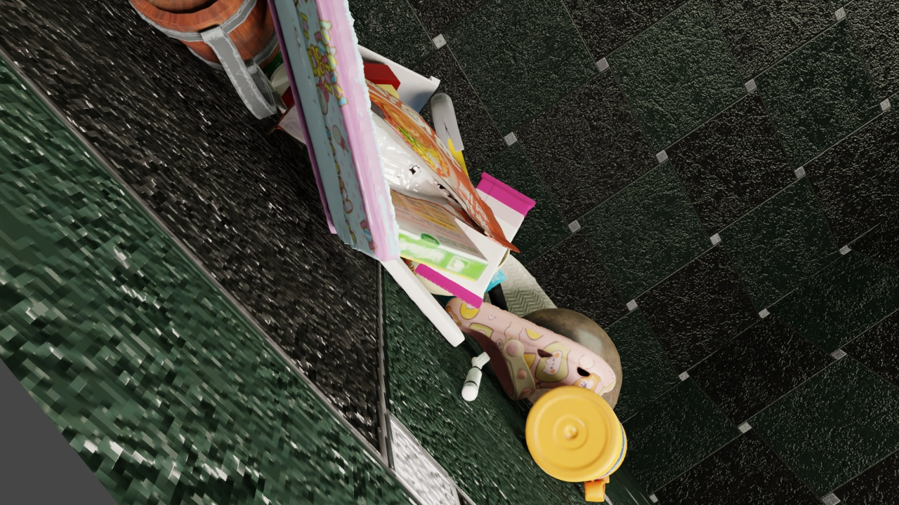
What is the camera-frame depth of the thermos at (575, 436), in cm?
61.8
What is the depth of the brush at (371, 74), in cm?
72.3
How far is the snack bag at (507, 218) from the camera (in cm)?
65.9
